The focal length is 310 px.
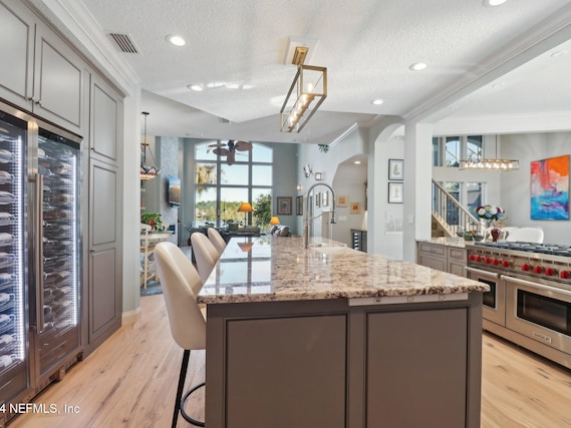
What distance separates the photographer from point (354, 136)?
244 inches

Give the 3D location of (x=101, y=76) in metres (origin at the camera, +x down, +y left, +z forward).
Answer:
(-1.21, 1.61, 2.73)

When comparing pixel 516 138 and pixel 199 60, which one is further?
pixel 516 138

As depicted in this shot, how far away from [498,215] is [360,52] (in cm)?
237

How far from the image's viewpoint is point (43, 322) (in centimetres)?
183

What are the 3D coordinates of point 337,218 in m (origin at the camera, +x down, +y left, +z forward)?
(0.10, -1.33, 7.81)

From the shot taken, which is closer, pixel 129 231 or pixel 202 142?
pixel 129 231

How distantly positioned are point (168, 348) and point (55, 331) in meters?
0.88

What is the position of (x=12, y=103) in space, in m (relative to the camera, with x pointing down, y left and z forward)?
(-0.59, 1.45, 1.66)

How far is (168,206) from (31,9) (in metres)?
8.38

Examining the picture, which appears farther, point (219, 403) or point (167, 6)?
point (167, 6)

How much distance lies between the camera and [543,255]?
2.40 metres

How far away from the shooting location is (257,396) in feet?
3.65

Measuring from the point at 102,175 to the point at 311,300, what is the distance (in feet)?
7.96

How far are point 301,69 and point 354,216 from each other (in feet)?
19.1

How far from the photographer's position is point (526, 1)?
6.18 feet

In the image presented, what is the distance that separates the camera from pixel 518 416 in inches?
68.3

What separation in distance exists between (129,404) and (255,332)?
4.29 feet

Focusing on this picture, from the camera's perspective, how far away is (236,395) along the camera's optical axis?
1.10 metres

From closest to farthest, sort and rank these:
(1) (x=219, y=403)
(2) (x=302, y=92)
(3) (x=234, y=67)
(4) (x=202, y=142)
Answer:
(1) (x=219, y=403) < (2) (x=302, y=92) < (3) (x=234, y=67) < (4) (x=202, y=142)

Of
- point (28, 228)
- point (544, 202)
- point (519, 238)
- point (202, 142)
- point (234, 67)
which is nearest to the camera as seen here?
point (28, 228)

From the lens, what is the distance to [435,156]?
347 inches

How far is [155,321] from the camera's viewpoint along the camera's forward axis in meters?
3.33
